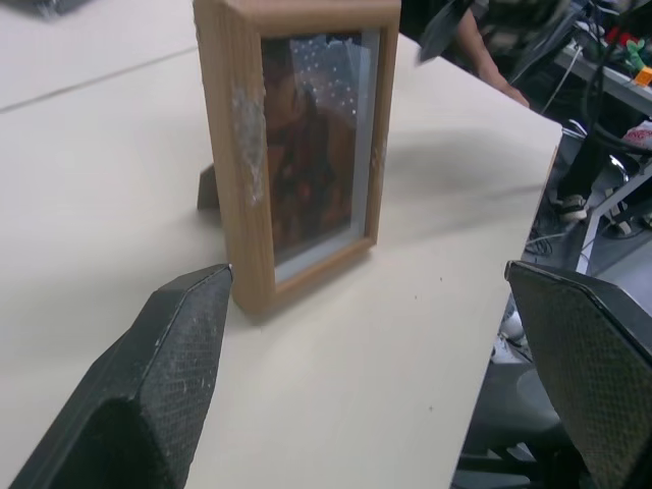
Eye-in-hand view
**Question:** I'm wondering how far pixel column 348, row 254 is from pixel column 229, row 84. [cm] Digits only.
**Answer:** 14.2

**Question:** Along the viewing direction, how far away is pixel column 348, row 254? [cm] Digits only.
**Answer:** 27.7

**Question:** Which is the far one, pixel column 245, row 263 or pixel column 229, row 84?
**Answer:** pixel column 245, row 263

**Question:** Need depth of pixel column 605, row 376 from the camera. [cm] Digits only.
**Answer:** 6.6

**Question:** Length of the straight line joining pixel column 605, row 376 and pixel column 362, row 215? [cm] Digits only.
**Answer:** 21.6

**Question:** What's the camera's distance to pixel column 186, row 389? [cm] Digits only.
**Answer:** 6.9

